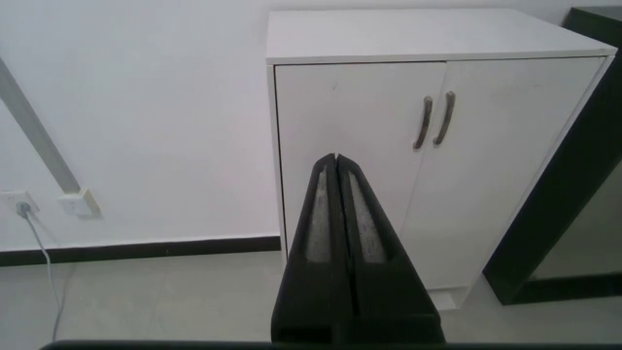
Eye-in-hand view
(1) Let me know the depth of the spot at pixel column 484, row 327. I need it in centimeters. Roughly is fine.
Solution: Estimated at 95 cm.
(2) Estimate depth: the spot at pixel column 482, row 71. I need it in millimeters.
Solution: It's roughly 460 mm from the lens.
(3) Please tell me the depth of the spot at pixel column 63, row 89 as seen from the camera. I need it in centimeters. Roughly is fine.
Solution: I'd estimate 69 cm.
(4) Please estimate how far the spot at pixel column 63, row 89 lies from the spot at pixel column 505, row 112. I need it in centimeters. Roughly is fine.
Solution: ~88 cm
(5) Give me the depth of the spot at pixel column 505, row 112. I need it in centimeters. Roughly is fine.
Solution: That's 51 cm.
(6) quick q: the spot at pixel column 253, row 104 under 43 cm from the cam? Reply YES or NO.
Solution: NO
